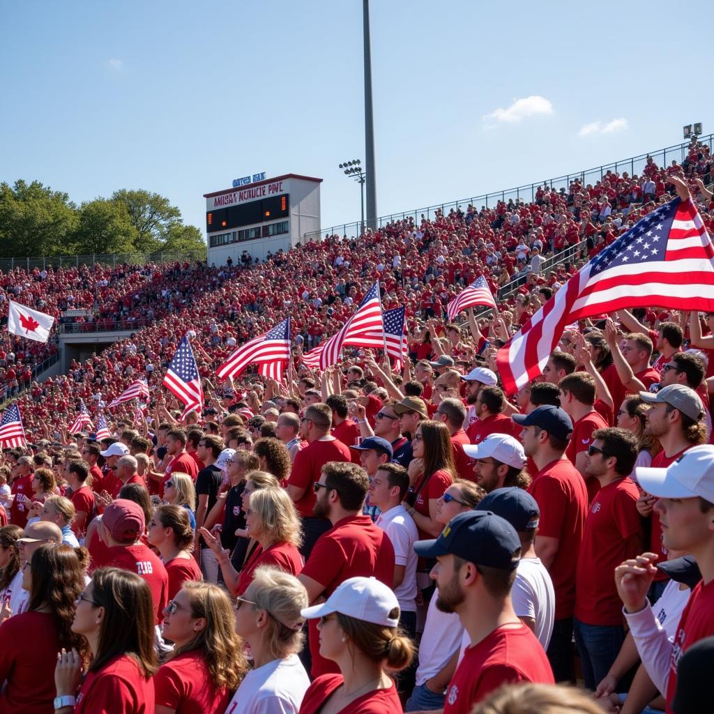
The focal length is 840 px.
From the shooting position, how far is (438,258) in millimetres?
26047

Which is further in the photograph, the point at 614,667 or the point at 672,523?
the point at 614,667

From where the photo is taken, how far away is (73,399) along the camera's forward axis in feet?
107

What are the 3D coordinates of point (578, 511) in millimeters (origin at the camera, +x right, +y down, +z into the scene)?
(1299, 906, 4930)

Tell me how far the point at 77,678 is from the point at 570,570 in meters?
2.73

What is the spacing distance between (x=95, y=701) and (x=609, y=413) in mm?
4965

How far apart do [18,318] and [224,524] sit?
66.5 feet

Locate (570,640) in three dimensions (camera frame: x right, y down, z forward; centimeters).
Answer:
(126, 167, 494)

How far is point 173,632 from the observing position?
3.87 metres

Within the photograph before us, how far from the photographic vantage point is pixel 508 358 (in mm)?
7410

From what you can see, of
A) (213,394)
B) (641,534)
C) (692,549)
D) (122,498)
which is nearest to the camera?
(692,549)

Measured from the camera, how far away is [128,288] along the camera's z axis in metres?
47.2

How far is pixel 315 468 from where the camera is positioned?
278 inches

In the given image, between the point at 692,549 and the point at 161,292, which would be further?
the point at 161,292

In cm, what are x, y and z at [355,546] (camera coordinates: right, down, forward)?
(-1, 104, 462)

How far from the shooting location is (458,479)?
5223 mm

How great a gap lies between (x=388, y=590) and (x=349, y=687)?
14.5 inches

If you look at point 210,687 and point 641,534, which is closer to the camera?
point 210,687

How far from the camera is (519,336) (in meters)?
7.51

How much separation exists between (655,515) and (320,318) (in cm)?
2245

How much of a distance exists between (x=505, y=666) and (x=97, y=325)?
43655 mm

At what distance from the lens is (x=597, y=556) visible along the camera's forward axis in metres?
4.62

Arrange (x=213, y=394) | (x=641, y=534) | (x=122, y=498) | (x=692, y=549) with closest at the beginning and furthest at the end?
(x=692, y=549)
(x=641, y=534)
(x=122, y=498)
(x=213, y=394)
